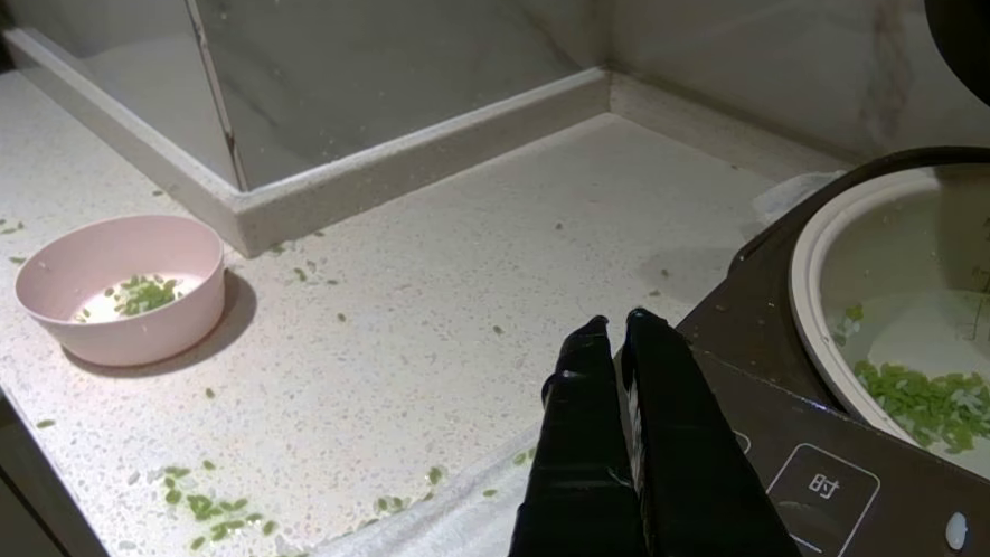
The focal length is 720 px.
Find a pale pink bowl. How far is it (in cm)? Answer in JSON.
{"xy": [118, 248], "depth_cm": 48.7}
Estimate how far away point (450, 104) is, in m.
0.617
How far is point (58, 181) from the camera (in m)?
0.592
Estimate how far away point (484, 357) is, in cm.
46.6
